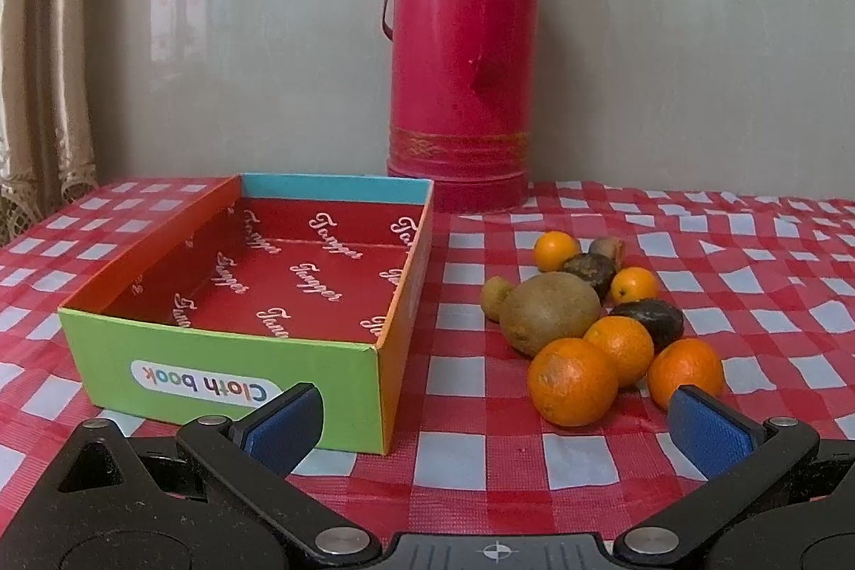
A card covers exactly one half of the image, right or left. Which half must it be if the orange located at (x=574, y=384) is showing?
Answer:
Left.
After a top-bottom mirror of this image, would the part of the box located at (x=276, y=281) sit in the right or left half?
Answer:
Left.
